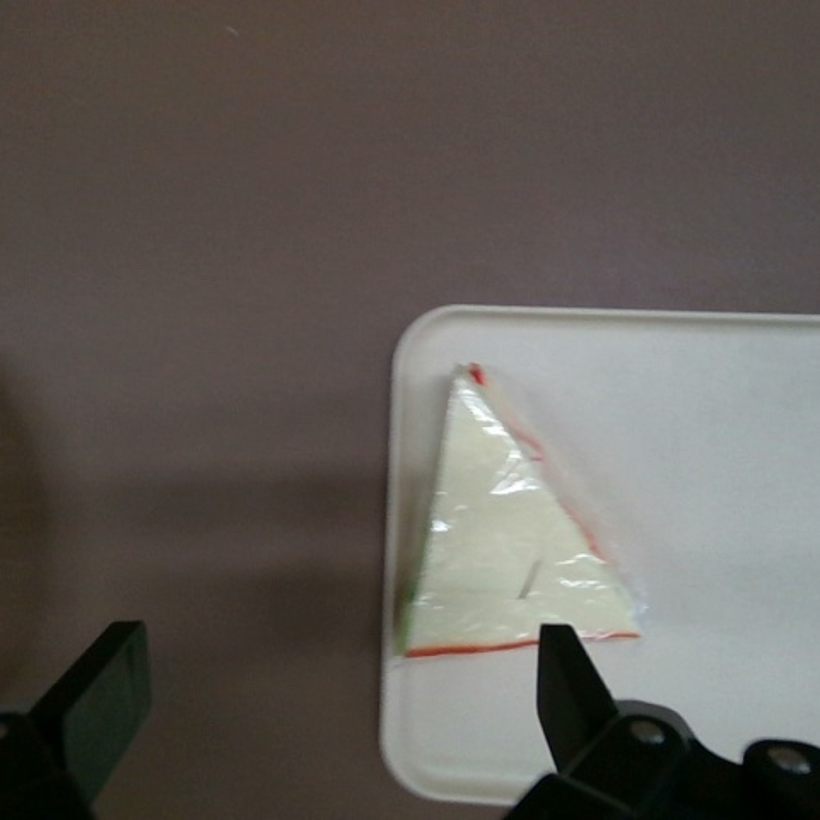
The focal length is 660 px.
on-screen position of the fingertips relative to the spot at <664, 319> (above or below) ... below
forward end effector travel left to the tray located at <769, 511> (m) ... 0.175
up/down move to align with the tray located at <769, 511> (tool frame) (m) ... down: 0.025
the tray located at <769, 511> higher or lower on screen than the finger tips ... higher
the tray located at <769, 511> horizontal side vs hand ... right
